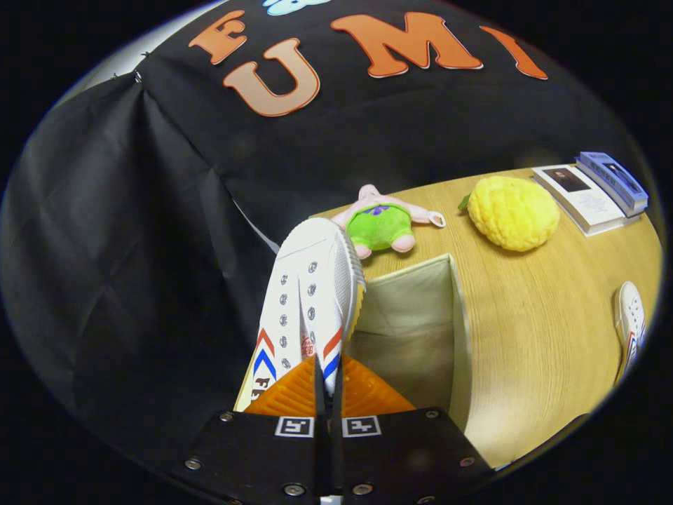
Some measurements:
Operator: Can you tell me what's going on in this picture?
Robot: A gripper with orange fingers is holding a white shoe next to an open fabric box on a wooden table, with plush toys, books and another shoe nearby.
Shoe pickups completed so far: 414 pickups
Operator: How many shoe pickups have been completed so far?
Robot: 414 pickups
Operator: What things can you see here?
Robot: Two white shoes, an open fabric box, a pink and green plush toy, a yellow plush fruit, books, a wooden table, a black curtain, letters on the backdrop and a gripper.
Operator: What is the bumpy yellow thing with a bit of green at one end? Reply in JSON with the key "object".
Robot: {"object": "plush fruit"}
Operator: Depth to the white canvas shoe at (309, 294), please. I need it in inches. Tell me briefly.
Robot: Roughly 5.7 in.
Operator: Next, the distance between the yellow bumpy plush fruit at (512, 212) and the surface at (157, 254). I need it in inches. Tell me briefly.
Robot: Around 36.9 in, point to point.
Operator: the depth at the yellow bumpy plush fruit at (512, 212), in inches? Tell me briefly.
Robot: Maybe 11.3 in.
